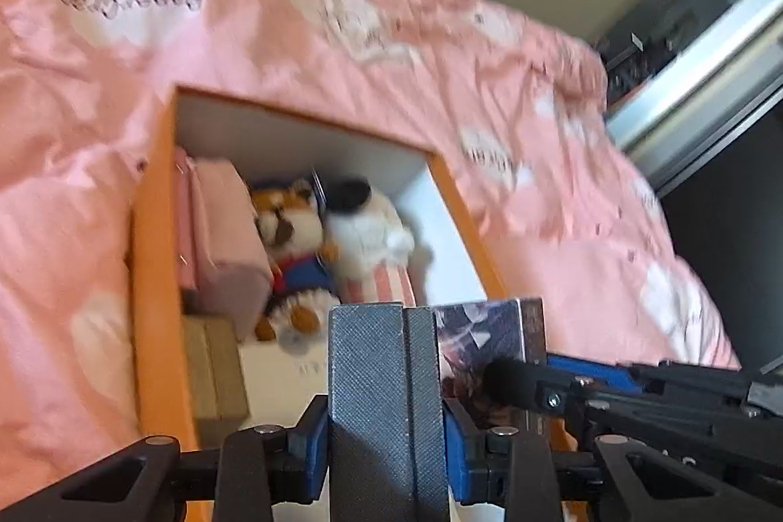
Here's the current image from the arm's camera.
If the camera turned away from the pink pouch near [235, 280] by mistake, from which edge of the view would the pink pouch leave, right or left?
left
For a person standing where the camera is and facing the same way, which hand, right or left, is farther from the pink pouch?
right
